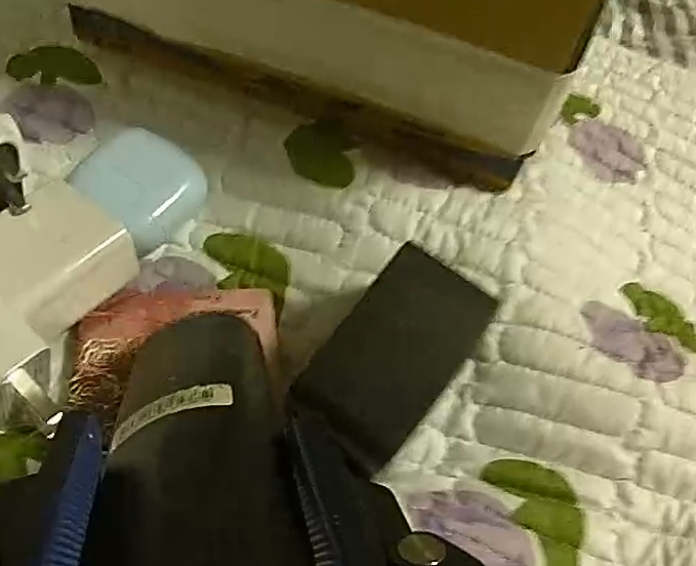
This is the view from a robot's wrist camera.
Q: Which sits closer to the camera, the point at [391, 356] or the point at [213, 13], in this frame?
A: The point at [391, 356] is closest.
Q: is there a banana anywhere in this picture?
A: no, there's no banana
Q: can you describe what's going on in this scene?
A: a gripper with dark jaws is reaching over a white quilted cover with purple and green flower prints. around it are a black rectangular object, a glossy light blue rounded case, some white items and something pinkish-red. a big box-like object sits along the top of the view.
